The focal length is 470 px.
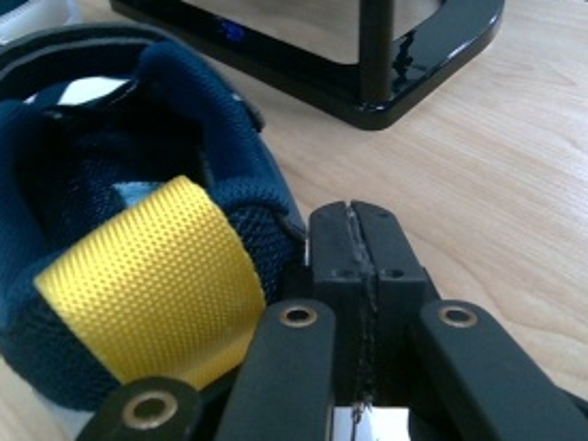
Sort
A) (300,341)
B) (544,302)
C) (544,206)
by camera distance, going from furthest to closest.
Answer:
(544,206) → (544,302) → (300,341)

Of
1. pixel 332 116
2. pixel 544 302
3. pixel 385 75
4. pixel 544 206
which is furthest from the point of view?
pixel 332 116

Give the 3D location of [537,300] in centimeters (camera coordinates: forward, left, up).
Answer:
(16.9, -9.0, -3.0)

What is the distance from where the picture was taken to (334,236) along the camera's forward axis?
0.293 feet

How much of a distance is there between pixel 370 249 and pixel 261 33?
250 mm

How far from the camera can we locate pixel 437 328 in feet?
0.215

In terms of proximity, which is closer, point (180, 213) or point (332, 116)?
point (180, 213)

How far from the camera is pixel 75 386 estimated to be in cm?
8.5

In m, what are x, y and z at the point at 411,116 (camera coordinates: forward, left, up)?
(0.248, -0.064, 0.056)

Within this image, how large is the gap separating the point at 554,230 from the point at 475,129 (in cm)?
7.1

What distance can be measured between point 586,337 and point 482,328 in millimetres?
122

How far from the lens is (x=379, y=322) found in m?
0.074

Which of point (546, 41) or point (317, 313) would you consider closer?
point (317, 313)

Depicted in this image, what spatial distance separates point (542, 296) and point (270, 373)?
0.485 ft

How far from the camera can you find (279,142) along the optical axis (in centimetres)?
24.4

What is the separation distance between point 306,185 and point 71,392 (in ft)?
0.492

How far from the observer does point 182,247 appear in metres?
0.079

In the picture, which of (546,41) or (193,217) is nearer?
(193,217)

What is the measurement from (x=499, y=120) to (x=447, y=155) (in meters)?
0.040

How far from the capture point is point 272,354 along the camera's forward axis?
0.061 metres

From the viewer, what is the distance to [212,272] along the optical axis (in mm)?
81

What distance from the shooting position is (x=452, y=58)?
0.263 metres

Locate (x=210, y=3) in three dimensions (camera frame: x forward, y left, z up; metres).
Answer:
(0.364, 0.065, 0.171)
